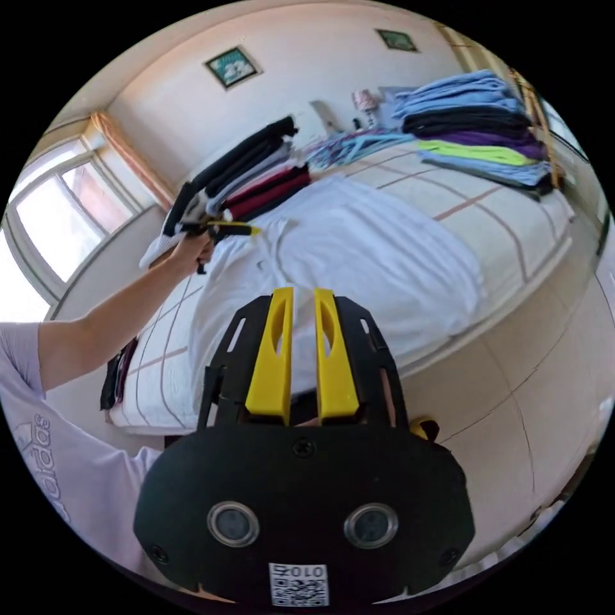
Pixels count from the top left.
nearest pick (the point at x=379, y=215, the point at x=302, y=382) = the point at x=302, y=382
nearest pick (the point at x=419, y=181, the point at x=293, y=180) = the point at x=419, y=181
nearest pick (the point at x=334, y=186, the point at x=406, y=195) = the point at x=406, y=195
